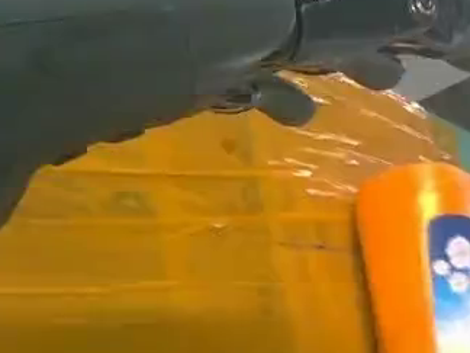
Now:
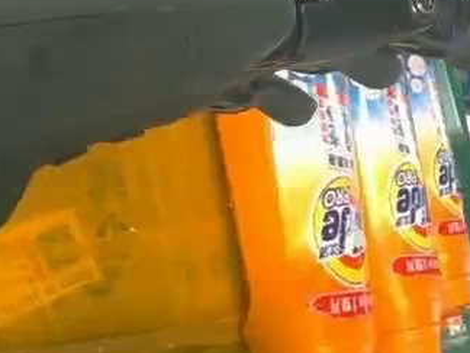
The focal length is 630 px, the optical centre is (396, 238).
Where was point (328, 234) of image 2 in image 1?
out of view
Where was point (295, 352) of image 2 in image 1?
out of view
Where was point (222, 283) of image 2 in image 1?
out of view
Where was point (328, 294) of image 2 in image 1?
out of view
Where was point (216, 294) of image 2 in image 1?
out of view
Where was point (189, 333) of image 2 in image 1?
out of view
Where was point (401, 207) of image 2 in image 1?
out of view
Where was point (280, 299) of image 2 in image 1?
out of view
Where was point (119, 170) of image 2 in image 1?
out of view
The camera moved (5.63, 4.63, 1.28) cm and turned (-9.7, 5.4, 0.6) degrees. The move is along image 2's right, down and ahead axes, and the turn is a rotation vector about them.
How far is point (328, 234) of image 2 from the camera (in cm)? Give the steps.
Same point in image 1: out of view, so can't triangulate
Depth ≈ 35.5 cm
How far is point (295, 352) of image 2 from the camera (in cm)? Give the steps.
Same point in image 1: out of view, so can't triangulate
Depth ≈ 34.7 cm
